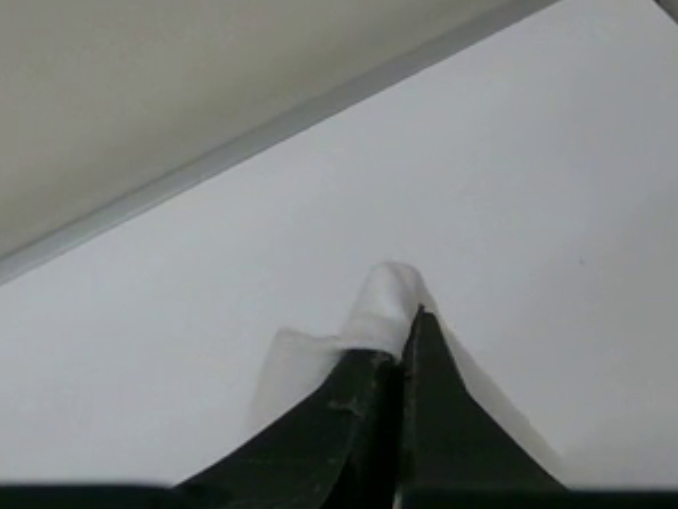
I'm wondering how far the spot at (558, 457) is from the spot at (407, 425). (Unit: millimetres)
The distance is about 396 mm.
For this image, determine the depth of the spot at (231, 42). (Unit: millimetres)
Looks like 632 mm.
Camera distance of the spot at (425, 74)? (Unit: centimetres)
66.0 cm or so.
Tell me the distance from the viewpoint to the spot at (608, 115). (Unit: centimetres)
Looks like 58.4 cm.
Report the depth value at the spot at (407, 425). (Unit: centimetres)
Roughly 9.8 cm from the viewpoint.
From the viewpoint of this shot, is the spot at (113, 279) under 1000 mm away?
yes
